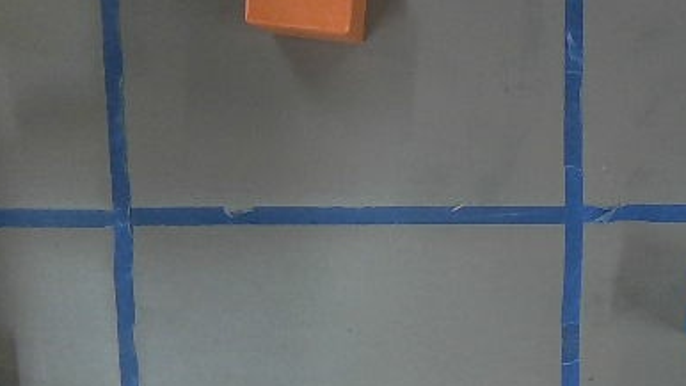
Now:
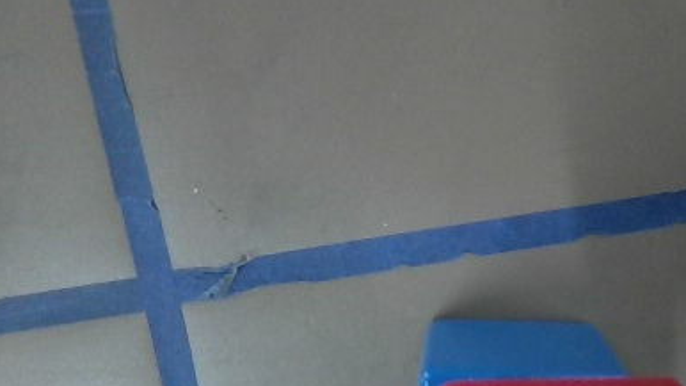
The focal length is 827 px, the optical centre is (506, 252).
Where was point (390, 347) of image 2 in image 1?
[681, 261]
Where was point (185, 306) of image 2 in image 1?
[585, 224]
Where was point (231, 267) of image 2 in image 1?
[613, 208]
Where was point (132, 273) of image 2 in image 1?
[563, 203]
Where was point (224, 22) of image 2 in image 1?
[636, 87]
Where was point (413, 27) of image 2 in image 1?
out of view
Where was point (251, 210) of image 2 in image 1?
[628, 181]
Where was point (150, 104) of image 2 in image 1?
[591, 121]
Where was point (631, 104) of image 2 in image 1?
out of view
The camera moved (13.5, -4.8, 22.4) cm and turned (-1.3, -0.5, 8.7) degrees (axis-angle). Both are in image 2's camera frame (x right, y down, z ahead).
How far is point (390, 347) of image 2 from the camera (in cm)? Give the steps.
In image 1: (681, 261)
Lens distortion: small
Corrected for the turn = (681, 261) rotated by (1.3, 0.5, -8.7) degrees = (687, 215)
Parallax in x = 687 − 390 = 297 px
Pixels from centre = 687 − 506 = 181 px
Depth = (focal length × move right − pixels from centre × move ahead) ÷ parallax = (827 × 13.5 − 181 × 22.4) ÷ 297 = (11164.5 − 4054.4) ÷ 297 = 7110.1 ÷ 297 = 23.9 cm
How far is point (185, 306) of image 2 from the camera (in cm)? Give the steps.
In image 1: (585, 224)
Lens distortion: small
Corrected for the turn = (585, 224) rotated by (1.3, 0.5, -8.7) degrees = (586, 193)
Parallax in x = 586 − 185 = 401 px
Pixels from centre = 586 − 506 = 80 px
Depth = (focal length × move right − pixels from centre × move ahead) ÷ parallax = (827 × 13.5 − 80 × 22.4) ÷ 401 = (11164.5 − 1792) ÷ 401 = 9372.5 ÷ 401 = 23.4 cm
